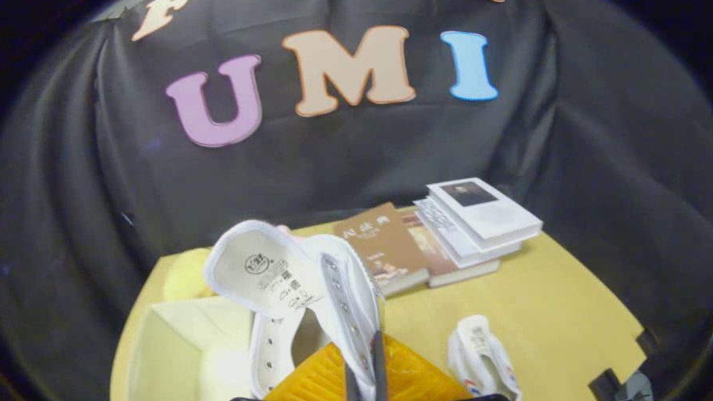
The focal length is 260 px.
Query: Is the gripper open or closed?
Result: Closed
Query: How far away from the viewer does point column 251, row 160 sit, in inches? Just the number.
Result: 27.4
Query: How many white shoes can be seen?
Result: Two shoes
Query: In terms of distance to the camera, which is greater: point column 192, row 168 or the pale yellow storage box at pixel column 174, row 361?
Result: point column 192, row 168
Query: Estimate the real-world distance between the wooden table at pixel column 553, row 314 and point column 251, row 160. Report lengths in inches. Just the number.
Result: 32.9
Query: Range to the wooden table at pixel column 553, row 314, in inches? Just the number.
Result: 12.8
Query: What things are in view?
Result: There are white shoes, a pale yellow box, some books, a yellow table, a black cloth and colourful letters.
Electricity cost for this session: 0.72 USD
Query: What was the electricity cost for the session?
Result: The electricity cost for the session was 0.72 USD.
